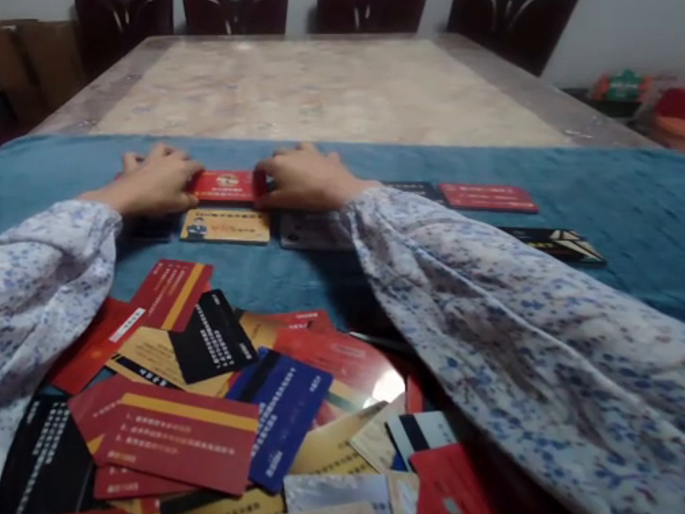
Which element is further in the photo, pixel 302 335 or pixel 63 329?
pixel 302 335

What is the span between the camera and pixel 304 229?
0.436 metres

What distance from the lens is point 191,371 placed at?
0.306m

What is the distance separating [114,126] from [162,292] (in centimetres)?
43.2

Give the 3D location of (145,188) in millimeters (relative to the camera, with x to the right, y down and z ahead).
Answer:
(-162, -71, 332)

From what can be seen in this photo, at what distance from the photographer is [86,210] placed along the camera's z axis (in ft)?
0.913

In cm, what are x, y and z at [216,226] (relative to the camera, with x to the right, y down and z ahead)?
(-12.1, -3.5, 41.6)

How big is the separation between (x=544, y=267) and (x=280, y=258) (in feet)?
0.663

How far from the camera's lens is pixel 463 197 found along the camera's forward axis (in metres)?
0.525

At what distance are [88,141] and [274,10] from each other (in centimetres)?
135.5

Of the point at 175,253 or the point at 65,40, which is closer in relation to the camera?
the point at 175,253

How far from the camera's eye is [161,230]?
0.404 m

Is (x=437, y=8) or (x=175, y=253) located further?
(x=437, y=8)

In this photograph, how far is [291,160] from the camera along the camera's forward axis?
0.384m

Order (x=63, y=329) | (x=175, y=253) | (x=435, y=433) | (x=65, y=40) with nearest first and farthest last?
1. (x=63, y=329)
2. (x=435, y=433)
3. (x=175, y=253)
4. (x=65, y=40)

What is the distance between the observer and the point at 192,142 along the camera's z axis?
55.2 cm

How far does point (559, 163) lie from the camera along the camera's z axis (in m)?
0.630

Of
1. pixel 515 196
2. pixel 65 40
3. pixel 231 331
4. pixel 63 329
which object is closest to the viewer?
pixel 63 329

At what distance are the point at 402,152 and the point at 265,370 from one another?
1.427 feet

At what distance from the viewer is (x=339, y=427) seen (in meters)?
0.303

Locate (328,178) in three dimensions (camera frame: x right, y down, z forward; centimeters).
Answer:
(-1.0, -8.6, 37.1)

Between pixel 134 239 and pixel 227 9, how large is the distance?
154.6cm

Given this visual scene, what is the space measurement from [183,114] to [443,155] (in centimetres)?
40.8
